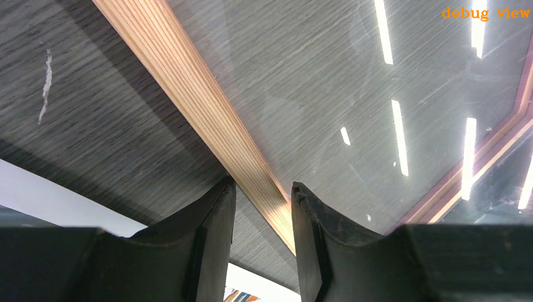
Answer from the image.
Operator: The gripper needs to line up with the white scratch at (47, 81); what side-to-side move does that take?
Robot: Left by 7.2 cm
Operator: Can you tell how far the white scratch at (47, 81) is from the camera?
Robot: 9.3 cm
